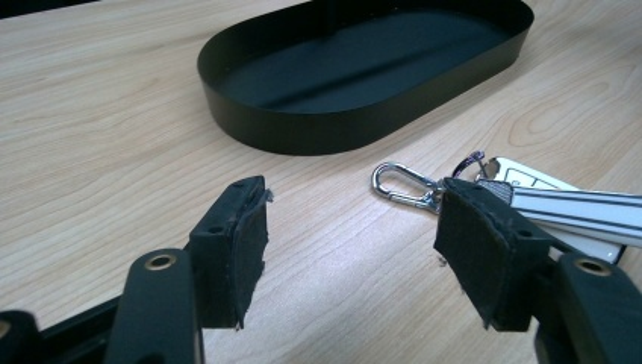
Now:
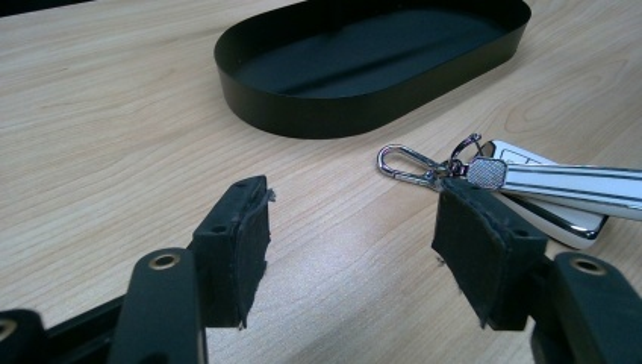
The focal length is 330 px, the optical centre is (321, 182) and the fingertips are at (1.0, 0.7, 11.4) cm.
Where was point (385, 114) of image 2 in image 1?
[380, 128]
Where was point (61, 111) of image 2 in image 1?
[34, 126]
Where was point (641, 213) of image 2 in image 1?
out of view
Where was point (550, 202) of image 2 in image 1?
[562, 230]
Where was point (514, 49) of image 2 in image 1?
[516, 53]
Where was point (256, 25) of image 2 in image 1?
[245, 30]
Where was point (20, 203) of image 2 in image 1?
out of view
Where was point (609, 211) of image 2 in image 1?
[627, 242]
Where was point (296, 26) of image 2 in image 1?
[287, 31]
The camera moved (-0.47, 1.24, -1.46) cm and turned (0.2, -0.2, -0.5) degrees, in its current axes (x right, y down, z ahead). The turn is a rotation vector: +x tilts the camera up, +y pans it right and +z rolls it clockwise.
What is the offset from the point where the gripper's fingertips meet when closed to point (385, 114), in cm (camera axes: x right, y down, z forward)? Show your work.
Match in image 1: (380, 128)
Lens distortion: small
Corrected for the turn = (380, 128) rotated by (-0.2, 0.2, 0.5) degrees = (382, 130)
Parallax in y = 130 - 114 = 16 px
Pixels from centre = 130 - 182 = -52 px
Depth = (focal length · move down - pixels from centre · move ahead) / parallax = (330 · 1.24 - (-52) · (-1.46)) / 16 = (409.2 - 75.92) / 16 = 333.28 / 16 = 20.8 cm
Right of the camera = (x - centre x) · depth / focal length = (385 - 321) · 20.8 / 330 = 4.0 cm
Down from the camera = (y - centre y) · depth / focal length = (114 - 182) · 20.8 / 330 = -4.3 cm
Offset = (right, down, depth) - fingertips = (4.0, -4.3, 20.8) - (1.0, 0.7, 11.4) = (3.0, -5.0, 9.4) cm
Between the fingers? no
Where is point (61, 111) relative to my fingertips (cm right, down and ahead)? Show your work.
Match in image 1: (34, 126)
Lens distortion: small
Corrected for the turn = (34, 126) rotated by (-0.2, 0.2, 0.5) degrees = (37, 125)
Parallax in x = 37 - 61 = -24 px
Pixels from centre = 37 - 321 = -284 px
Depth = (focal length · move right - pixels from centre · move ahead) / parallax = (330 · (-0.47) - (-284) · (-1.46)) / (-24) = (-155.1 - 414.64) / (-24) = -569.74 / (-24) = 23.7 cm
Right of the camera ≈ -18.9 cm
Down from the camera ≈ -5.2 cm
Offset = (right, down, depth) - fingertips = (-18.9, -5.2, 23.7) - (1.0, 0.7, 11.4) = (-19.9, -5.9, 12.3) cm
Between the fingers? no
